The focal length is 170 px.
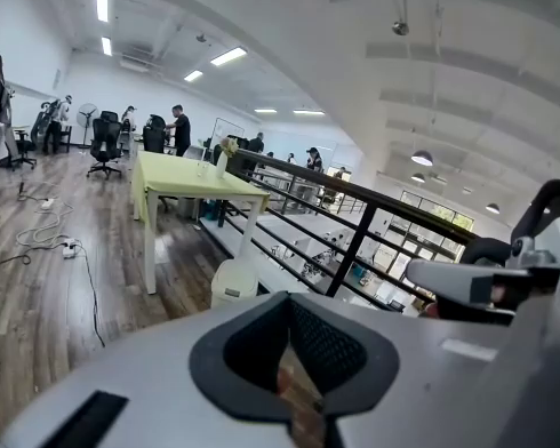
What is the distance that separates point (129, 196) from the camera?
204.0 cm

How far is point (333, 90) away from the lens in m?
2.240

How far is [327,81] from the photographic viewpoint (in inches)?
81.25

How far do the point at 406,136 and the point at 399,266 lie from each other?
472.7 cm

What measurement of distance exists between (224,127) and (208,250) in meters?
4.095

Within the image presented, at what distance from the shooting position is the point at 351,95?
2568mm

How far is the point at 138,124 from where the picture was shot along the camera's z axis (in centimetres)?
383.5

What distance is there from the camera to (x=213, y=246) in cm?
174.3

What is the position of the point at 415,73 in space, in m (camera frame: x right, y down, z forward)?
(2.589, -2.794, 2.023)

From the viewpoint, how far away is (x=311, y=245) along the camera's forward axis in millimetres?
4080

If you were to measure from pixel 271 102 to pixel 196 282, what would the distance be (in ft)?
19.265

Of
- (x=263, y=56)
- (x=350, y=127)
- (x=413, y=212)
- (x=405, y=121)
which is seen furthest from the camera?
(x=405, y=121)

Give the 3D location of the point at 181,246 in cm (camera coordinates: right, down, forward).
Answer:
(-96.4, 23.0, 155.8)

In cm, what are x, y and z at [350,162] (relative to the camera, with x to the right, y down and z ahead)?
(224.5, -192.7, 502.9)

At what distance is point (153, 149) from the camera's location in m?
1.708

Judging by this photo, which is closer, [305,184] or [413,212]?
[413,212]

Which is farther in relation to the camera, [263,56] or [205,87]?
[205,87]

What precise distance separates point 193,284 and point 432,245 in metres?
7.969

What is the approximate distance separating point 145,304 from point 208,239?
1008 mm

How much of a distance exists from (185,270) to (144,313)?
50.2cm

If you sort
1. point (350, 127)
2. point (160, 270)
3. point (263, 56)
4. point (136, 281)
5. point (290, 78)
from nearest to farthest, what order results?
point (136, 281) < point (160, 270) < point (263, 56) < point (290, 78) < point (350, 127)

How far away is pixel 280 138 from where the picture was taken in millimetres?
5613

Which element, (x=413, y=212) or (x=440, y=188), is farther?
(x=440, y=188)
